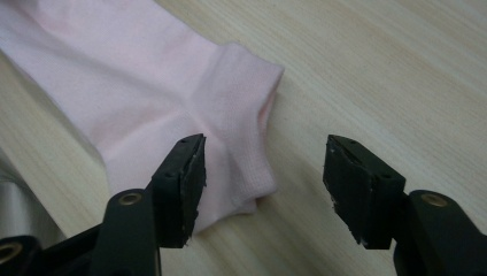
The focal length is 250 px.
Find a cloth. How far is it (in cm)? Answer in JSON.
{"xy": [147, 86], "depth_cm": 13.0}
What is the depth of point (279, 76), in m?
0.12
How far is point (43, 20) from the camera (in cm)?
14.3
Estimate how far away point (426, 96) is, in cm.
12.6
